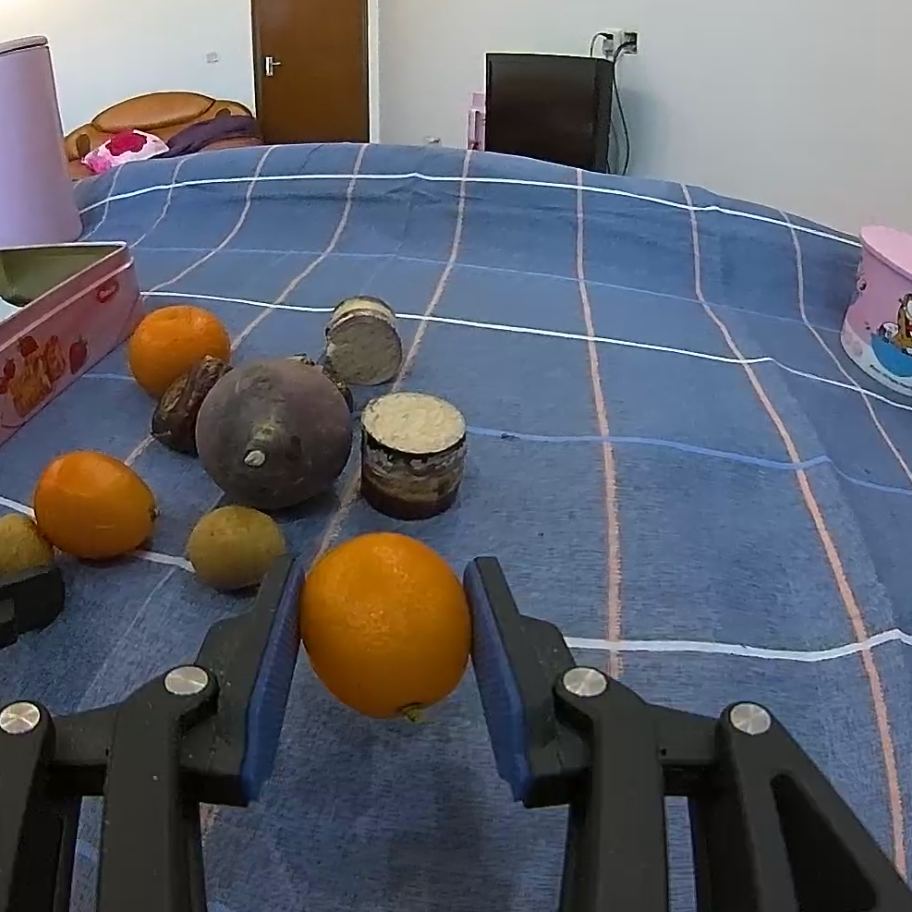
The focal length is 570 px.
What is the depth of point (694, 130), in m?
1.147
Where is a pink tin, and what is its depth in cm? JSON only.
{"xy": [77, 296], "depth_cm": 24.8}
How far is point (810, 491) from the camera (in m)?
0.175
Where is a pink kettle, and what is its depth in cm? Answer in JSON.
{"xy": [0, 145], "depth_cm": 36.3}
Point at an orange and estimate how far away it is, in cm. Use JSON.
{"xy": [384, 613], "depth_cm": 9.7}
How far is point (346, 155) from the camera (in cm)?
42.9
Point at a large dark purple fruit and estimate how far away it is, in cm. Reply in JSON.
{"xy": [272, 433], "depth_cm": 15.3}
